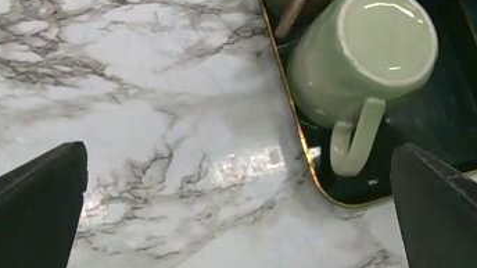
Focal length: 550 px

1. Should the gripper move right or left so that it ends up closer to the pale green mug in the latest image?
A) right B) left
A
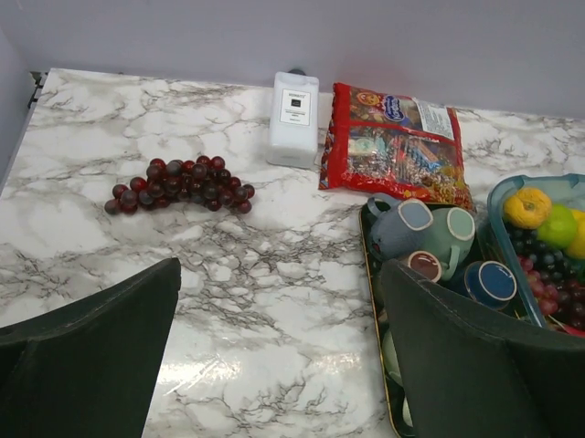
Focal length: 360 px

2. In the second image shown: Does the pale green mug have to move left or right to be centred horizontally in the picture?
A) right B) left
B
